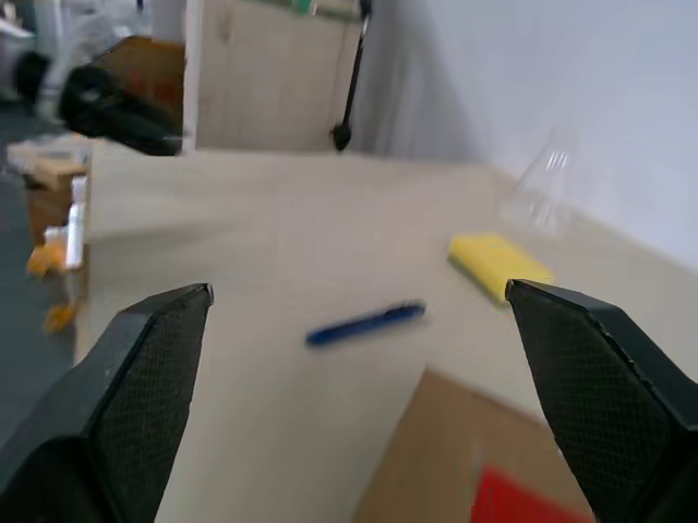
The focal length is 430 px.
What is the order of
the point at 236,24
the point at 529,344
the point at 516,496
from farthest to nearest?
the point at 236,24 → the point at 516,496 → the point at 529,344

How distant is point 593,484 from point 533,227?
2.050 feet

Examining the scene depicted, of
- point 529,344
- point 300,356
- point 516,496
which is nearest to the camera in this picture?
point 529,344

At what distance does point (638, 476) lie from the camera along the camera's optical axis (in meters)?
0.061

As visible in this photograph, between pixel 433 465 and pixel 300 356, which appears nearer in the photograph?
pixel 433 465

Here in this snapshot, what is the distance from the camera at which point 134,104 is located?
0.342 meters

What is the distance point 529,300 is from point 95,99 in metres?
0.352

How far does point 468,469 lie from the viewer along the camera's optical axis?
19.3cm

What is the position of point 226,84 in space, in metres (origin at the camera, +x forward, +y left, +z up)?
(1.027, 0.272, 0.420)

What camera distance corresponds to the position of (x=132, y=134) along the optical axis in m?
0.343

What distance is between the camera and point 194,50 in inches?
38.54

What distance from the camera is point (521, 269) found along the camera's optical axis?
447mm

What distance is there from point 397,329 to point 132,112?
0.278m

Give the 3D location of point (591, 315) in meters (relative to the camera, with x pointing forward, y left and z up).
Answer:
(0.073, -0.043, -0.010)

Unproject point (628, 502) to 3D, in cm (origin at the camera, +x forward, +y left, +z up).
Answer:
(6.3, -4.3, -3.6)

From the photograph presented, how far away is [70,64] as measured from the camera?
32.3 cm

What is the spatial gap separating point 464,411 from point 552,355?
6.17 inches

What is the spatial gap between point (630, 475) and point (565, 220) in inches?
26.08

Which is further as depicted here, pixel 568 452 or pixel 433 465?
pixel 433 465

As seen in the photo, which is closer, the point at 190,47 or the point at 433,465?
the point at 433,465

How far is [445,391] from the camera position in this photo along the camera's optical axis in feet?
0.770

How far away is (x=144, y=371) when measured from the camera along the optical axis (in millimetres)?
67
